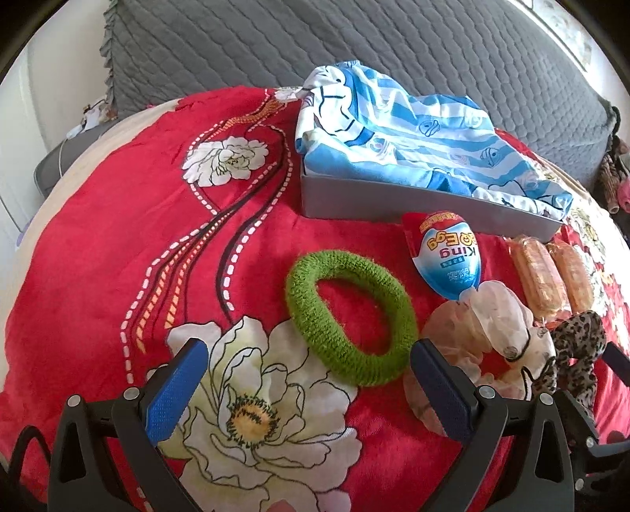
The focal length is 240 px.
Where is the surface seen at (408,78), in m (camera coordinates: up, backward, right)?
(0.471, -0.424, 0.239)

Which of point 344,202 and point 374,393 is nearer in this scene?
point 374,393

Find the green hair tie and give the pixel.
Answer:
(347,315)

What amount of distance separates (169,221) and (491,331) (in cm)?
22.1

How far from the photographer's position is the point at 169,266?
0.14 meters

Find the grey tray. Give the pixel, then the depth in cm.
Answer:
(394, 201), 17.1 cm

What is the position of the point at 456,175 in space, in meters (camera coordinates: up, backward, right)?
(0.111, -0.233, 0.170)

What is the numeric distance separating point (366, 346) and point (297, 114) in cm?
31.1

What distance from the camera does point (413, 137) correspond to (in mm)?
292

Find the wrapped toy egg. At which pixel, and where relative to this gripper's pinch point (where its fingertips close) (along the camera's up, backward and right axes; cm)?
(449, 256), offset (4.3, -0.1, 8.4)

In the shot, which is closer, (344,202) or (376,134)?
(344,202)

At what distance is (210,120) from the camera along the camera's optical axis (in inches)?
10.39

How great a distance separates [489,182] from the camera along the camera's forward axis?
0.784 feet

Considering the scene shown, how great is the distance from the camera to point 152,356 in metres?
0.11

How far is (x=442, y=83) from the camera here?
16.57 inches

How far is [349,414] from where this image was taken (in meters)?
0.10

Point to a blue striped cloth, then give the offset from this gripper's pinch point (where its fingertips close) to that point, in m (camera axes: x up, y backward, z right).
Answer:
(394, 134), offset (0.224, -0.158, 0.116)

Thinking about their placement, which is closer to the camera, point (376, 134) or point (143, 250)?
point (143, 250)

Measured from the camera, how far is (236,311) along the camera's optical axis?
5.44 inches

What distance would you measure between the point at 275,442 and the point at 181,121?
14.94 inches

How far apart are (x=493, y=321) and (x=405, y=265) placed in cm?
7.8
